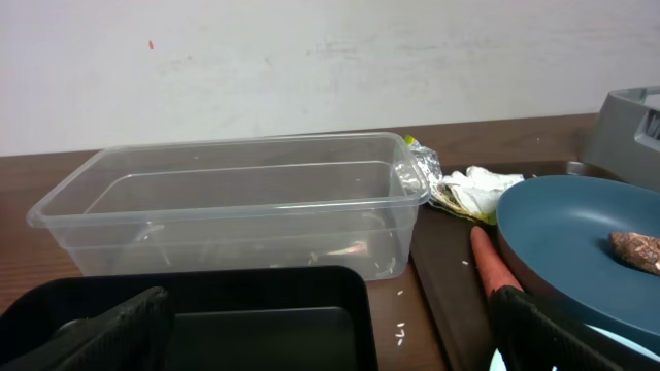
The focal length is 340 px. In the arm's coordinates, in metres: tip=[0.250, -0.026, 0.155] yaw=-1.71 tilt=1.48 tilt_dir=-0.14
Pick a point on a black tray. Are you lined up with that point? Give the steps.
Black tray: at (266, 318)
Spot straight below the gripper: below the picture
Gap right in the picture ≈ -0.056 m
Gap up in the picture ≈ 0.116 m
Picture right, in the arm's axes = (cos(yaw), sin(yaw)) = (cos(-1.71), sin(-1.71)) = (-0.139, -0.990)
Picture up, in the arm's axes = (-sin(yaw), cos(yaw)) = (0.990, -0.139)
Move = gap right * picture right + gap up * picture up = -0.056 * (-0.139, -0.990) + 0.116 * (0.990, -0.139) = (0.123, 0.039) m
Goal = tip + move = (0.250, -0.026) + (0.123, 0.039) = (0.373, 0.013) m
Length of the move = sqrt(0.123^2 + 0.039^2) = 0.129 m
Lined up (within 0.02 m)? 0.129 >= 0.02, so no
